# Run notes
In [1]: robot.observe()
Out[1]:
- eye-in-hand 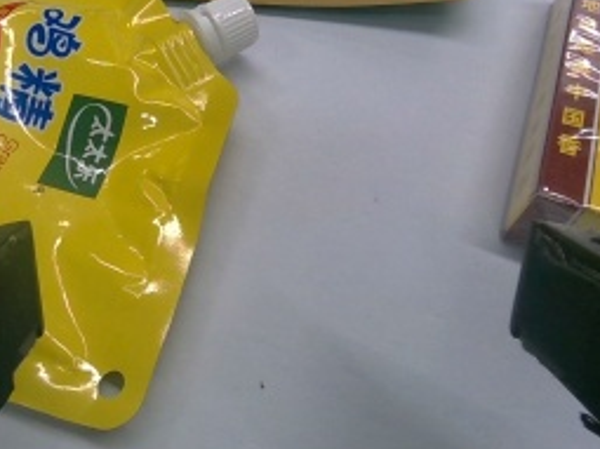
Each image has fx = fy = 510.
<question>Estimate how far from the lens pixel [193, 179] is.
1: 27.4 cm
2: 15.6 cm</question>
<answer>2</answer>
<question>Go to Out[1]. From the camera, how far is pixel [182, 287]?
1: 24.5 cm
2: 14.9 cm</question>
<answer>2</answer>
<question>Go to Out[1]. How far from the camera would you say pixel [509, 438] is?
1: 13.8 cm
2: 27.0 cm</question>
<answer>1</answer>
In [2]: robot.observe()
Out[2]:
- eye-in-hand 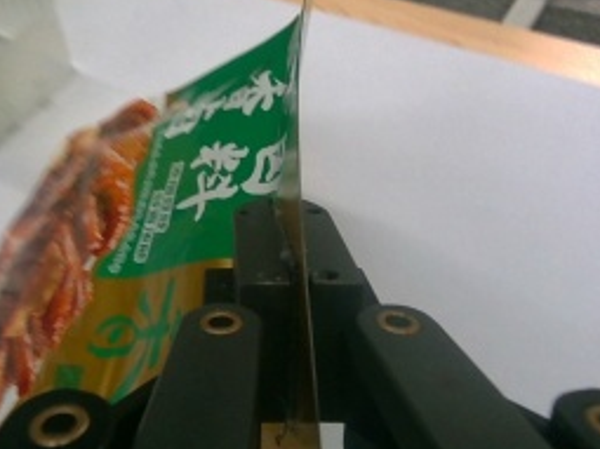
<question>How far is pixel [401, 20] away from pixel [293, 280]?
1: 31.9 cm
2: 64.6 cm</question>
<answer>1</answer>
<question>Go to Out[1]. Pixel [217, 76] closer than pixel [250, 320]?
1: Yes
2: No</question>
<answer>2</answer>
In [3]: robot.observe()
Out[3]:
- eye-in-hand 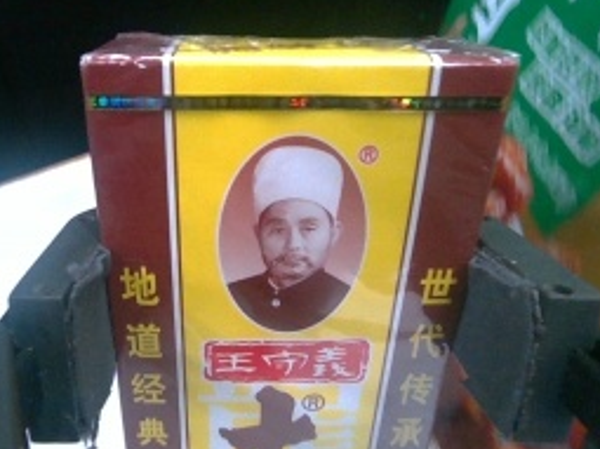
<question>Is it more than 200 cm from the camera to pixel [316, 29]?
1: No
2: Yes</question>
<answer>1</answer>
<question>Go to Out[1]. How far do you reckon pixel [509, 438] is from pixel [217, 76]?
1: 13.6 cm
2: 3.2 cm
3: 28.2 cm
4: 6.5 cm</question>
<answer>1</answer>
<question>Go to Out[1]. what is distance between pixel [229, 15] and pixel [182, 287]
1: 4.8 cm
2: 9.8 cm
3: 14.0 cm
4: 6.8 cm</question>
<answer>2</answer>
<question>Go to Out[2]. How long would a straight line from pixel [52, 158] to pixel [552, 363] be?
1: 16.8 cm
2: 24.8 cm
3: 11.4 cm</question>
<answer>2</answer>
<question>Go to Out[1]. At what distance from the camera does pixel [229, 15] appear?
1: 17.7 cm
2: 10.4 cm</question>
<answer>1</answer>
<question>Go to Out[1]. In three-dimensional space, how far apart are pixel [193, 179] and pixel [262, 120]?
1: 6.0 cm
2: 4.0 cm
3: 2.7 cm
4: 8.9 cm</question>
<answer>2</answer>
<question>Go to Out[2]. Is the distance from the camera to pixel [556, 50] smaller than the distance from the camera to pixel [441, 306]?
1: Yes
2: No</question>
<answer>2</answer>
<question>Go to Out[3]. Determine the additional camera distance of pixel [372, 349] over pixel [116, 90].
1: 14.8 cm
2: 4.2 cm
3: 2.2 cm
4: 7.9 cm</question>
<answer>3</answer>
